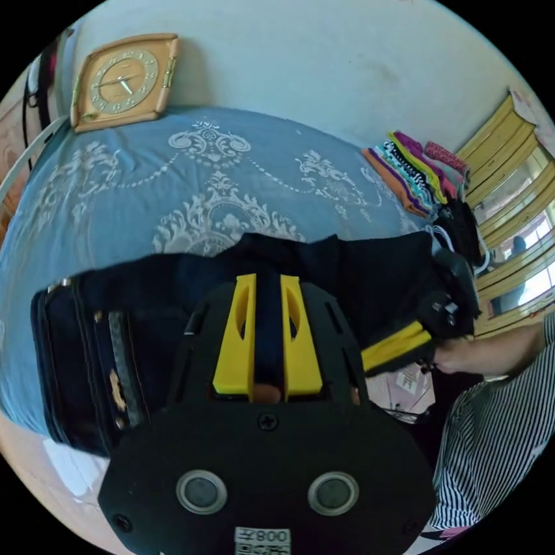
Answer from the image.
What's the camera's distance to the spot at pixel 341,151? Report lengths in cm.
~71.7 cm
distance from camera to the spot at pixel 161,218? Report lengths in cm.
~28.1 cm
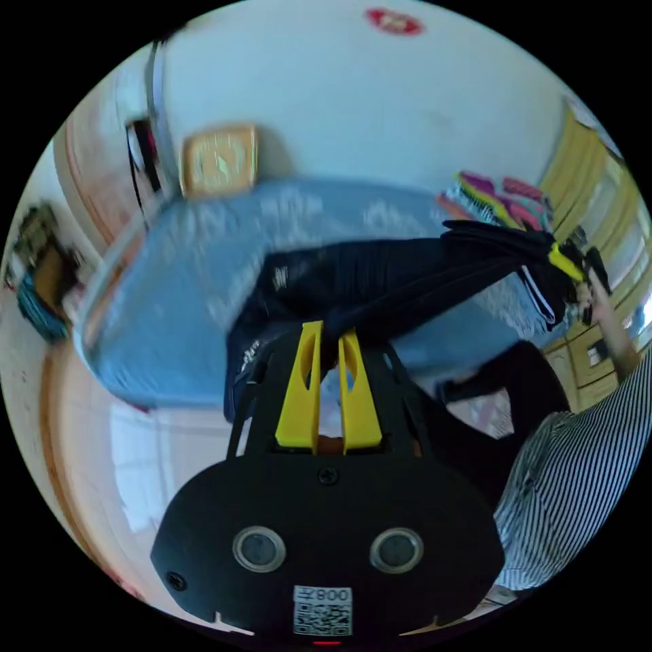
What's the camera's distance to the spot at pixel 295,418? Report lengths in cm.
~6.7 cm
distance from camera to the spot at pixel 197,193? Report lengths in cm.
~61.9 cm
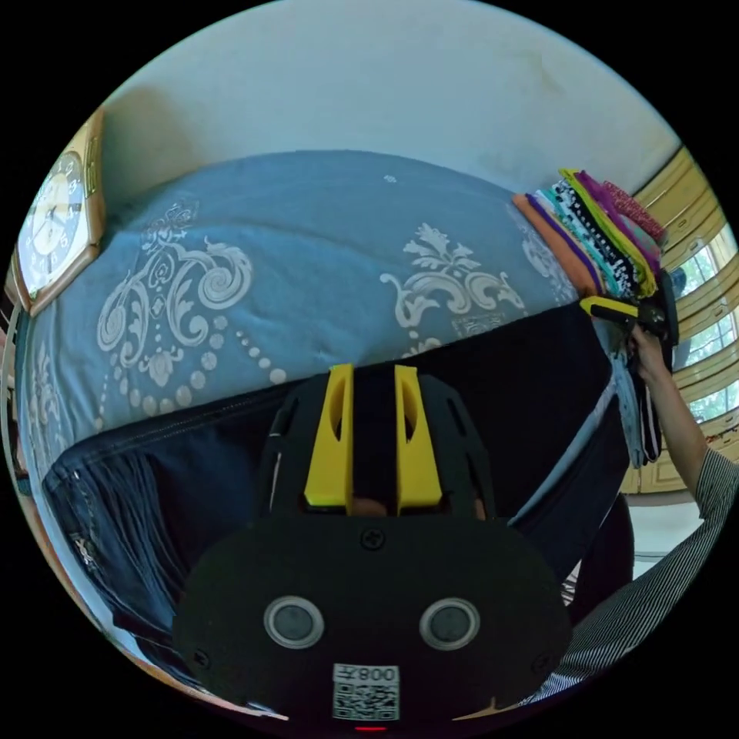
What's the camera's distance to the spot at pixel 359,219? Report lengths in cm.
~25.4 cm
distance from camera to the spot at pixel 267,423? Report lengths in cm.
~16.0 cm
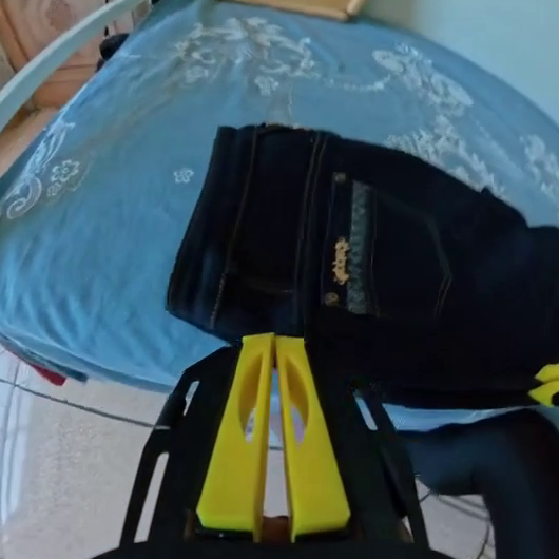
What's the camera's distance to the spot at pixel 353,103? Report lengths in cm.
~43.6 cm
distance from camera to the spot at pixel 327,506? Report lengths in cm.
~5.3 cm
